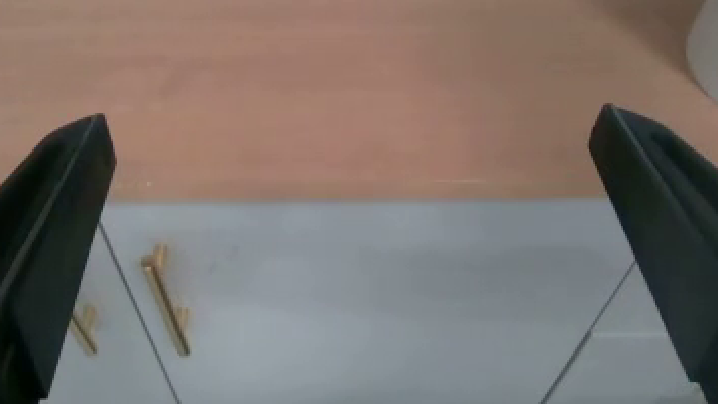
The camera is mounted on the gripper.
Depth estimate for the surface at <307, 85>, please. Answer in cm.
roughly 46.5 cm
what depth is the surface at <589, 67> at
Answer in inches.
roughly 19.5 in
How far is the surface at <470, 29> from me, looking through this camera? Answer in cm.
roughly 51.5 cm
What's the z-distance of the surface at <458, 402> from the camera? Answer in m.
roughly 0.831 m
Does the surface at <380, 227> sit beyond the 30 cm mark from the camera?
yes
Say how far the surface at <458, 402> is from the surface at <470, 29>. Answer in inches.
roughly 19.6 in
